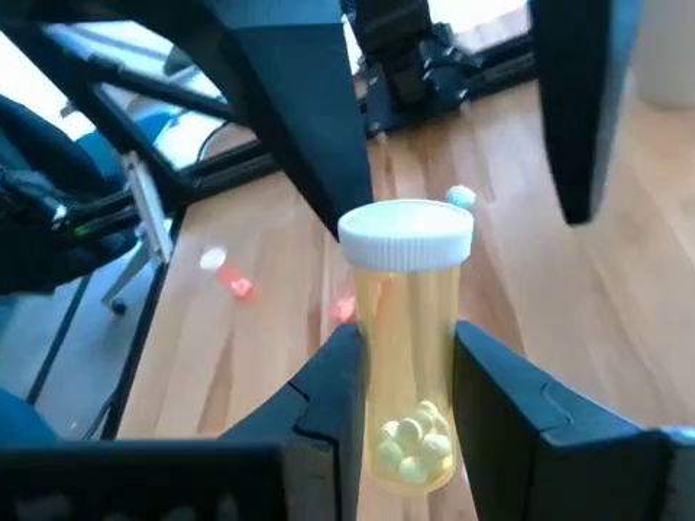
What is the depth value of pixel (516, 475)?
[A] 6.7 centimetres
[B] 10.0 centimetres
[A]
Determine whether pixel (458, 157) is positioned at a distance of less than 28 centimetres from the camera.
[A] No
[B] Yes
[A]
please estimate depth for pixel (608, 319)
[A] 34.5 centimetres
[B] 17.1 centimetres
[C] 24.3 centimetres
[A]
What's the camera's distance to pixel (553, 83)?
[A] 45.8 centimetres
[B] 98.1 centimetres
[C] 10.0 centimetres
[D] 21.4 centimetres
[C]
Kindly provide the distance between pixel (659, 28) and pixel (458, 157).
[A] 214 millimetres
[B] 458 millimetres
[A]
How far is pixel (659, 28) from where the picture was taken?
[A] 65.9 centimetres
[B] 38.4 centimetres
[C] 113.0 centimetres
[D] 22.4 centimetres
[B]
